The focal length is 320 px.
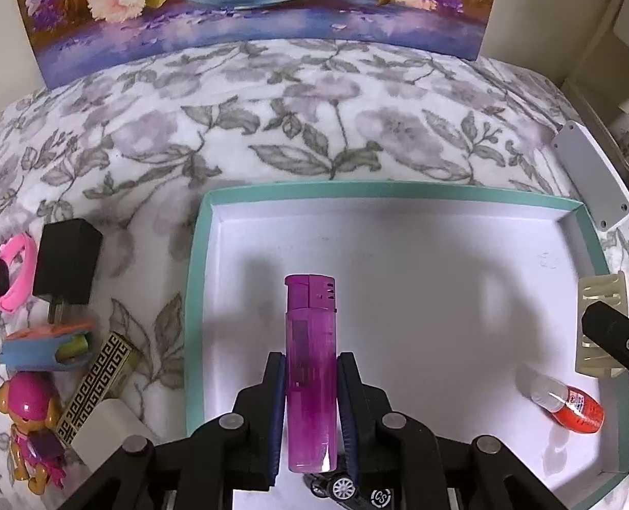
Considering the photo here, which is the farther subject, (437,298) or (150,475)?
(437,298)

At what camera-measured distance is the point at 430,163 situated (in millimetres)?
229

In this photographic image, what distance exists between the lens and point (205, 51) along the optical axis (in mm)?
293

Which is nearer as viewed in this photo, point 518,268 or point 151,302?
point 151,302

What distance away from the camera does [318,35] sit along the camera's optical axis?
0.306m

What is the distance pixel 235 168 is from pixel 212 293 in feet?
0.313

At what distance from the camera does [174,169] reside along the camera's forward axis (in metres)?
0.214

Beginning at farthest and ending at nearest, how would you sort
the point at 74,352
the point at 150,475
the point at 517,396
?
1. the point at 517,396
2. the point at 74,352
3. the point at 150,475

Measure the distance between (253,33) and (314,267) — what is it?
0.986 feet

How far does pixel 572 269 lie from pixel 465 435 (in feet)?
0.552

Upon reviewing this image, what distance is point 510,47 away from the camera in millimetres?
356

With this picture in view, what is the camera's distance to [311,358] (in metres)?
0.118

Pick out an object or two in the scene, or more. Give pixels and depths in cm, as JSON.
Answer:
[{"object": "floral-cloth worktop", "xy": [258, 135], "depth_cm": 23.1}]

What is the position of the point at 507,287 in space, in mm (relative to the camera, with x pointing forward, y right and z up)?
(186, 132, -20)

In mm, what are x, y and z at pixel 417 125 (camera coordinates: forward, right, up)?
(248, 90, 114)

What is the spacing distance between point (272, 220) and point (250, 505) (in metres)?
0.168

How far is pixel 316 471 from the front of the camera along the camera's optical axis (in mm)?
103

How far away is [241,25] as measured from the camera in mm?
287
